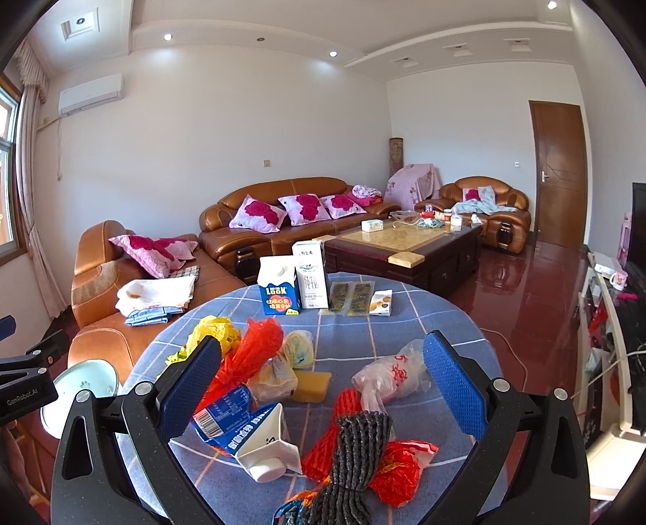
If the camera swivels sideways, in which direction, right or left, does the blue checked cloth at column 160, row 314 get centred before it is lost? Left.
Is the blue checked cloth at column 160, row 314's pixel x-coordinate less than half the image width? Yes.
